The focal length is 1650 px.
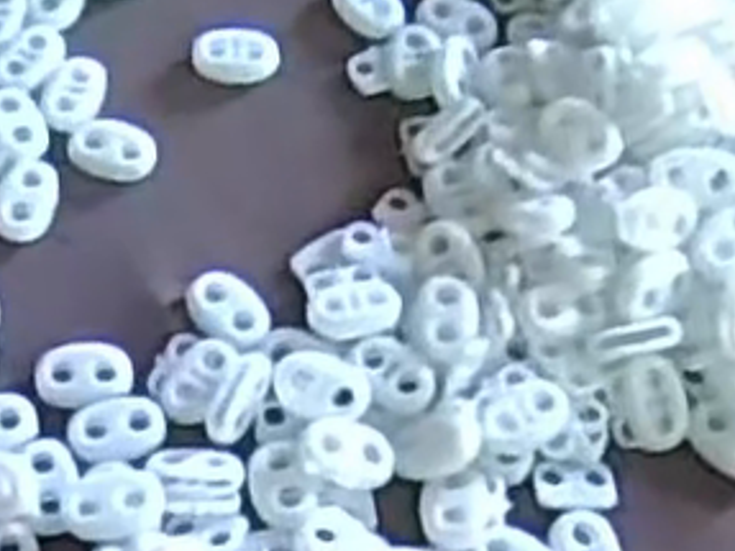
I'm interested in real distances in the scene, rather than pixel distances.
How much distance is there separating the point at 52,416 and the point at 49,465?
0.043 ft

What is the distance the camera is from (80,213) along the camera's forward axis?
40.9 cm

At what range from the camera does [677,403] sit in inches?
15.51

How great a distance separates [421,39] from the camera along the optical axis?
0.443m

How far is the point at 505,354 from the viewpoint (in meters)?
0.392

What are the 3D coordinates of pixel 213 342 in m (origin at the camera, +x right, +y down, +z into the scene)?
(-0.037, 0.016, 0.391)

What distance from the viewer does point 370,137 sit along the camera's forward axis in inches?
17.06

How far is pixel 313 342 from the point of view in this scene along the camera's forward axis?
0.394m

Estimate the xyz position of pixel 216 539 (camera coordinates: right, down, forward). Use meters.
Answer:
(-0.034, 0.058, 0.364)

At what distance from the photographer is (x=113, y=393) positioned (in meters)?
0.382

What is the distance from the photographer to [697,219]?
1.330 ft

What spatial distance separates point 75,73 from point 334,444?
0.421 feet

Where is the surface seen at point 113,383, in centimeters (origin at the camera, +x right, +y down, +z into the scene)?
(-5.9, 2.5, 38.4)

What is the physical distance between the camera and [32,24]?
43.4 cm
